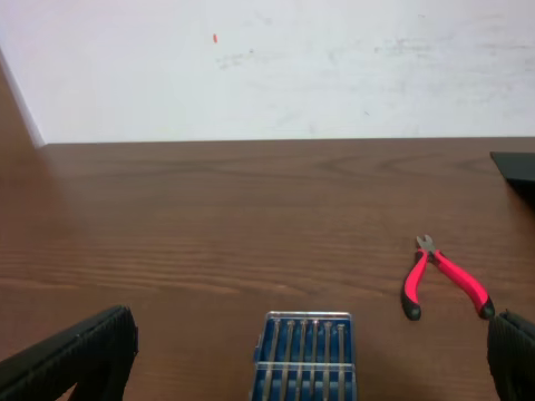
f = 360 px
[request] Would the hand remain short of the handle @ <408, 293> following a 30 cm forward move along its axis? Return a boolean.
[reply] false
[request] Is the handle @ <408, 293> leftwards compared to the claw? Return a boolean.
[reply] false
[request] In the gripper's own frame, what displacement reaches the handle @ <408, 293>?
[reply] right: 8.0 cm, down: 13.2 cm and forward: 16.8 cm
